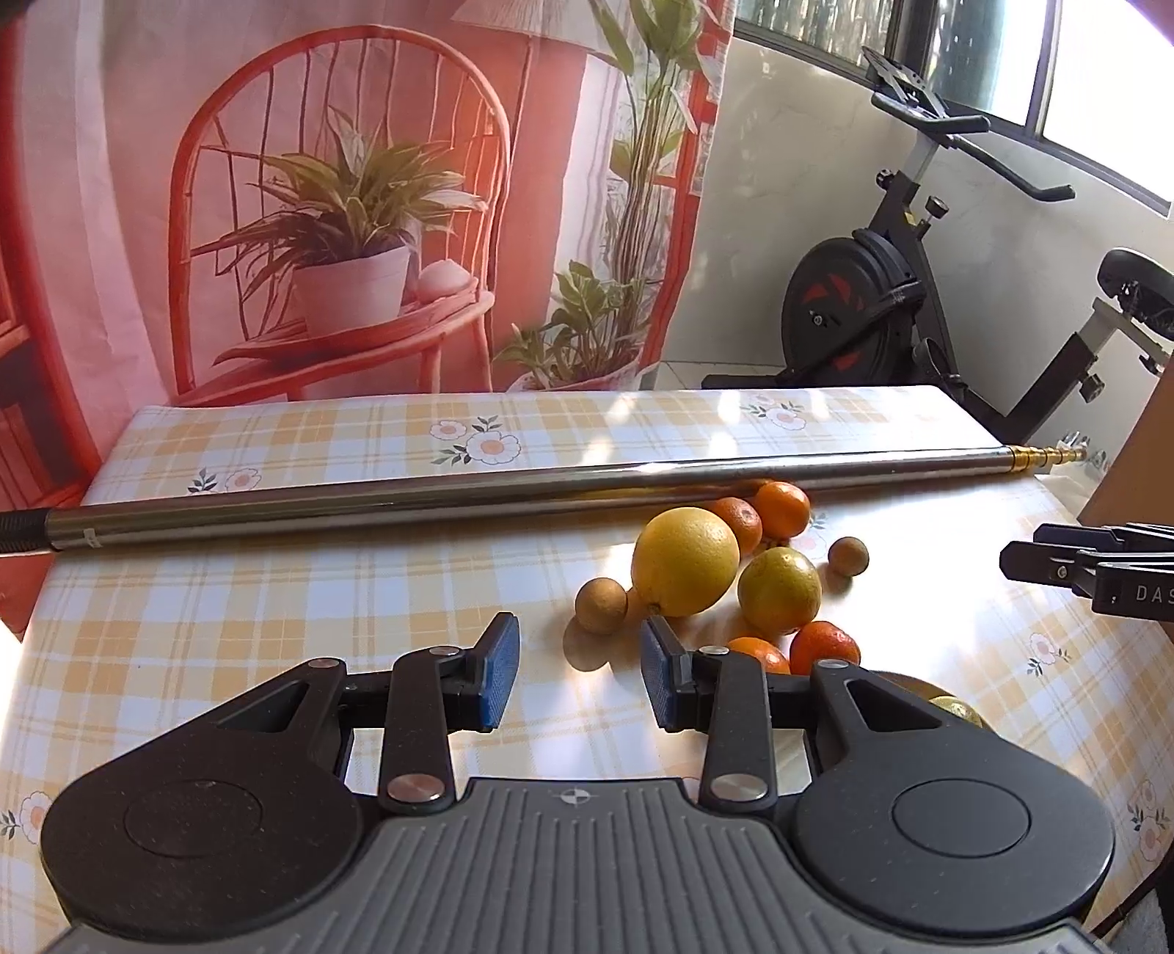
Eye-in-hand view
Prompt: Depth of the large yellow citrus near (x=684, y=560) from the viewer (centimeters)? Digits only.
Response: 26.1

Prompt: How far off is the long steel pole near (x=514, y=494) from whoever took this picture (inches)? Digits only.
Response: 12.4

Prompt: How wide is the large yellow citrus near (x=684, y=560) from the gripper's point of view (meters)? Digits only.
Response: 0.053

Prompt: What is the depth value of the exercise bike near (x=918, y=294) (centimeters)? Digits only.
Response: 96.2

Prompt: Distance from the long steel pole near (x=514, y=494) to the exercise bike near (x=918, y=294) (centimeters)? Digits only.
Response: 110.1

